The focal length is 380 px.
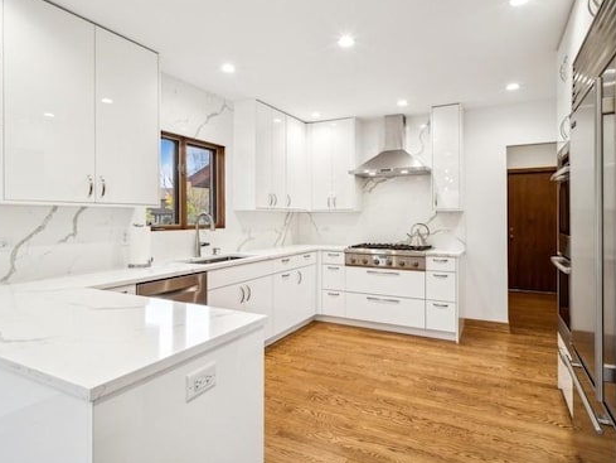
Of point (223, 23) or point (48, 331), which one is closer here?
point (48, 331)

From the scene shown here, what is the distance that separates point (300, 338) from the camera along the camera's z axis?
4002mm

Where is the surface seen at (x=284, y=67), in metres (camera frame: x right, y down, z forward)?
(-0.20, -1.36, 3.07)

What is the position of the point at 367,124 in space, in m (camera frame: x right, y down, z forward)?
(0.78, -1.41, 4.89)

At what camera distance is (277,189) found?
4298 millimetres

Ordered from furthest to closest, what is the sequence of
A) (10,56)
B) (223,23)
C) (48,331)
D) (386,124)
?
(386,124), (223,23), (10,56), (48,331)

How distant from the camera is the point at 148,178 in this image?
2.69 m

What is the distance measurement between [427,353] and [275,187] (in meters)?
2.34

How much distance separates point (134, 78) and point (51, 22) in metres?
0.54

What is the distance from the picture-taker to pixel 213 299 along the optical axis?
9.74 feet

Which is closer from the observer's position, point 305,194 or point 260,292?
point 260,292

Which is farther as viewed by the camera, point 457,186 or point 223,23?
point 457,186

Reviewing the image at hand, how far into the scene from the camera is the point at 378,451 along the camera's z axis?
2049mm

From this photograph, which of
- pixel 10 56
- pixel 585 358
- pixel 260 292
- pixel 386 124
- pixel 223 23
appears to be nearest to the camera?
pixel 585 358

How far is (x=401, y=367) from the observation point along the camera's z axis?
3184 mm

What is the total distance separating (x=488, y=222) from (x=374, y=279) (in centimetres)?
148

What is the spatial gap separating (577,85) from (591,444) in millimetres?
1658

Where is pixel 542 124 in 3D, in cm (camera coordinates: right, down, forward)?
(256, -117, 401)

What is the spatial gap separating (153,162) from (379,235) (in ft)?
9.84

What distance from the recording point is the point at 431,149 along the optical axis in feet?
14.4

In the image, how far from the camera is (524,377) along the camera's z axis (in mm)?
2944

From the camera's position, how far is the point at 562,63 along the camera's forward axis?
8.03ft

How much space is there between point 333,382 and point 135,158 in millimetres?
2183
